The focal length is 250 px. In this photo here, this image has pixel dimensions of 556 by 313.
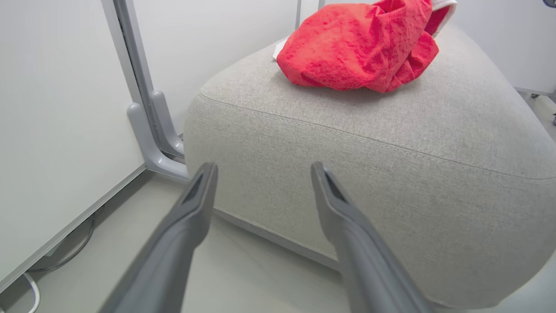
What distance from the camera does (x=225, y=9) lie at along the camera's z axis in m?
0.789

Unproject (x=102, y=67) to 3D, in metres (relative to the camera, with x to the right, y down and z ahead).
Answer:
(-0.350, -0.178, 0.470)

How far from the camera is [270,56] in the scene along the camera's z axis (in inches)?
18.67

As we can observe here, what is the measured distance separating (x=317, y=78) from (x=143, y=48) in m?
0.453

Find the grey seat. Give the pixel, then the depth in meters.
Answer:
[403, 143], 0.291 meters

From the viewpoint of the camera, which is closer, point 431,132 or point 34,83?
point 431,132

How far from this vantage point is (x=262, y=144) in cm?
35.1

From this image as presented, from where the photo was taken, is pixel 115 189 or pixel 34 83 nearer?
pixel 34 83

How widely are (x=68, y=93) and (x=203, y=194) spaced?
1.655ft

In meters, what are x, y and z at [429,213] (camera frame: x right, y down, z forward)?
(0.174, 0.066, 0.286)

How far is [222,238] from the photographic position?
0.565 m

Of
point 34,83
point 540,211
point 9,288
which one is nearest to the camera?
point 540,211

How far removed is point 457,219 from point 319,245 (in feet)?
0.653

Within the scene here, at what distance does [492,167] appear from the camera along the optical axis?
263 millimetres

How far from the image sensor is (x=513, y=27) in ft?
3.496

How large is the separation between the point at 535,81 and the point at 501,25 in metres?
0.305

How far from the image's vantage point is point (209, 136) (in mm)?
392

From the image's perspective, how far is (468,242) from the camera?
28.1cm
